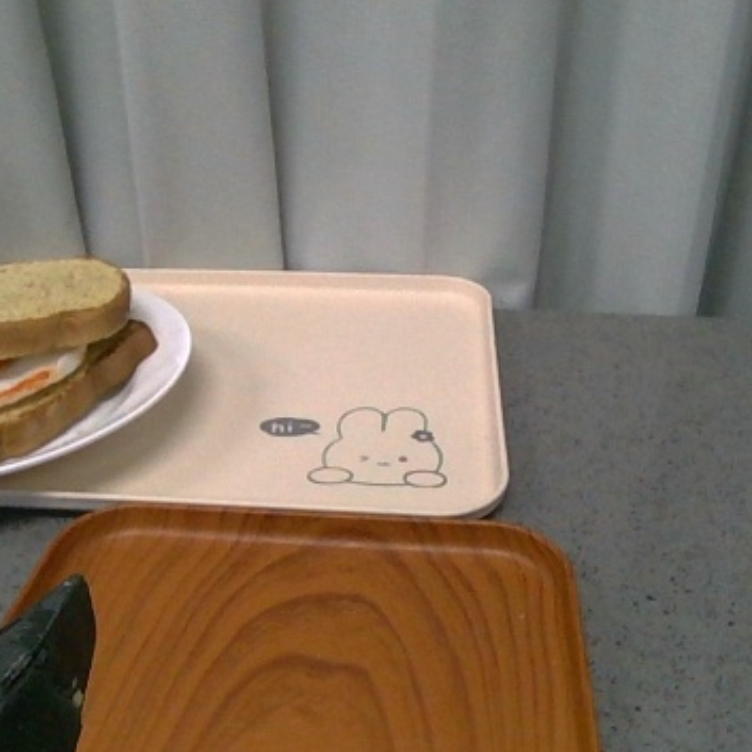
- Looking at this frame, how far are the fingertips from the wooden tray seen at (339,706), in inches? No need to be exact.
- About 9 inches.
